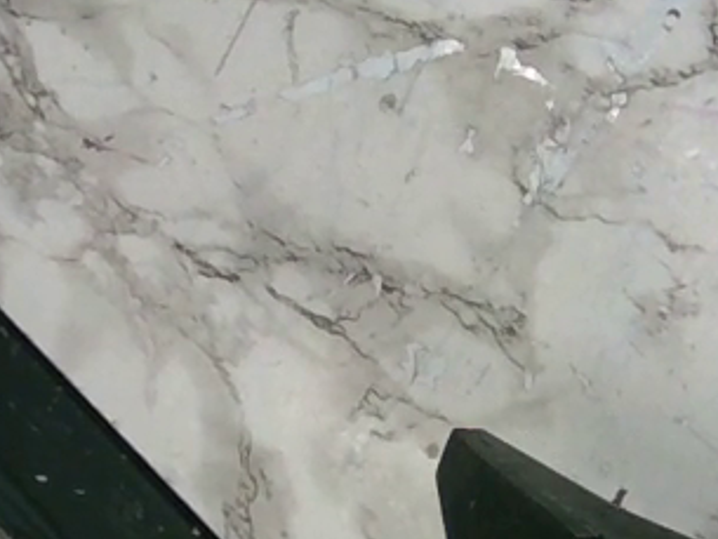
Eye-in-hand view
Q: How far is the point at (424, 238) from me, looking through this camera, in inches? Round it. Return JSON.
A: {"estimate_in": 13}
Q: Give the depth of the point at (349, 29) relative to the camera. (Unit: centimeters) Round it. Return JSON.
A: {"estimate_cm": 34}
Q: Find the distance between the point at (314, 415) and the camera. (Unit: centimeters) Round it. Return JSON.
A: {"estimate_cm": 33}
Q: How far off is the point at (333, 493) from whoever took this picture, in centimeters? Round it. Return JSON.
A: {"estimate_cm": 32}
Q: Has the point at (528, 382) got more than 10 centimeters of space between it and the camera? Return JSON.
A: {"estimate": true}
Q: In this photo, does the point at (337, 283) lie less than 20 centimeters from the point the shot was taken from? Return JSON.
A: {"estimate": false}
